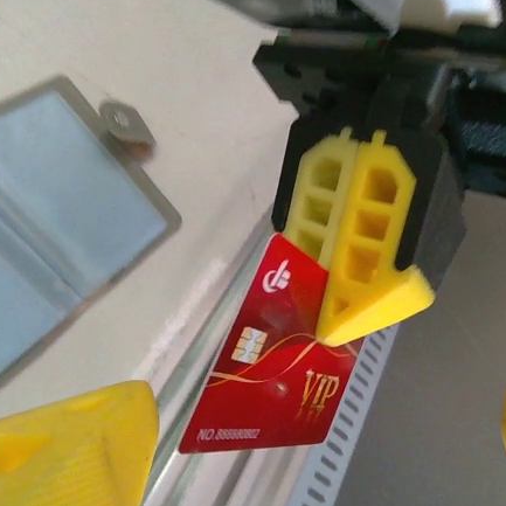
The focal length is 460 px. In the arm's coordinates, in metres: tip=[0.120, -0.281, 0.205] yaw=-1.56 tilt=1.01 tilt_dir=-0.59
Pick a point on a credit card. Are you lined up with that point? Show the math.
Credit card: at (263, 385)
Going straight down, the gripper lands at: (249, 400)
Offset right in the picture: about 0.005 m
Offset up in the picture: about 0.004 m
Picture right, in the arm's axes = (cos(yaw), sin(yaw)) = (cos(-1.56), sin(-1.56)) = (0.011, -1.000)
Picture up, in the arm's axes = (-sin(yaw), cos(yaw)) = (1.000, 0.011)
Move = offset right * picture right + offset up * picture up = 0.005 * (0.011, -1.000) + 0.004 * (1.000, 0.011) = (0.004, -0.005) m
New position = tip + move = (0.120, -0.281) + (0.004, -0.005) = (0.124, -0.286) m
Length of the move = sqrt(0.004^2 + (-0.005)^2) = 0.006 m
Lined up (within 0.02 m)? 0.006 < 0.02, so yes
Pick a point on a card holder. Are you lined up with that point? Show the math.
Card holder: at (29, 256)
Going straight down, the gripper lands at: (249, 400)
Offset right in the picture: about -0.034 m
Offset up in the picture: about 0.063 m
Picture right, in the arm's axes = (cos(yaw), sin(yaw)) = (cos(-1.56), sin(-1.56)) = (0.011, -1.000)
Picture up, in the arm's axes = (-sin(yaw), cos(yaw)) = (1.000, 0.011)
Move = offset right * picture right + offset up * picture up = -0.034 * (0.011, -1.000) + 0.063 * (1.000, 0.011) = (0.063, 0.035) m
New position = tip + move = (0.120, -0.281) + (0.063, 0.035) = (0.183, -0.246) m
Length of the move = sqrt(0.063^2 + 0.035^2) = 0.072 m
Lined up (within 0.02 m)? 0.072 >= 0.02, so no
